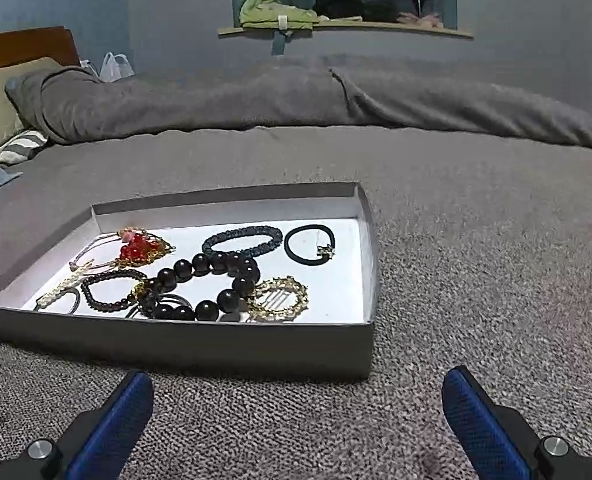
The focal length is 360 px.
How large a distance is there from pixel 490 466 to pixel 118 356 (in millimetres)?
191

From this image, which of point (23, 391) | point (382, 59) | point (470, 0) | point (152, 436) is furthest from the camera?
point (470, 0)

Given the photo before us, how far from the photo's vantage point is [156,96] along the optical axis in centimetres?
87.4

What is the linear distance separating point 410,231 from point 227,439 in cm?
23.1

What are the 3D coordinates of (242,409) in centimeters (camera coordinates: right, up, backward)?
(-2.5, -7.9, -15.4)

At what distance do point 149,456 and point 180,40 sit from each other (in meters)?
2.568

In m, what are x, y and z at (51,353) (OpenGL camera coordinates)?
(-0.164, -0.072, -0.193)

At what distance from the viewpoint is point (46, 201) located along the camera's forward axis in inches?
19.93

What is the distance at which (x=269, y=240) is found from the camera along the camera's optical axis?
29.5 centimetres

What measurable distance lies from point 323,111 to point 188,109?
1.083 feet

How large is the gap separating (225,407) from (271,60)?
134.8 cm

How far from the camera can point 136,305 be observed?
9.40 inches

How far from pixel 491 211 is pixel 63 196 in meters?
0.611

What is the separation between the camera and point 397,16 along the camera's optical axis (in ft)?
7.206

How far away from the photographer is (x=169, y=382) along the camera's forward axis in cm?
17.1

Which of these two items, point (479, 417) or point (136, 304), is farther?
point (136, 304)

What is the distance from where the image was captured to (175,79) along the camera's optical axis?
1.066 metres

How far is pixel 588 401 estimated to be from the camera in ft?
0.409

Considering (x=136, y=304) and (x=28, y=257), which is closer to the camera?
(x=136, y=304)

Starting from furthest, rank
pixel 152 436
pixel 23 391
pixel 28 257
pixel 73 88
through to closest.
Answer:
pixel 73 88 > pixel 28 257 > pixel 23 391 > pixel 152 436

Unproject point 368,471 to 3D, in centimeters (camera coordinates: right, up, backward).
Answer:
(2.9, -9.0, -11.9)

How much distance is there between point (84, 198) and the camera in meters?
0.486

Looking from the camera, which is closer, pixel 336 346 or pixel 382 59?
pixel 336 346
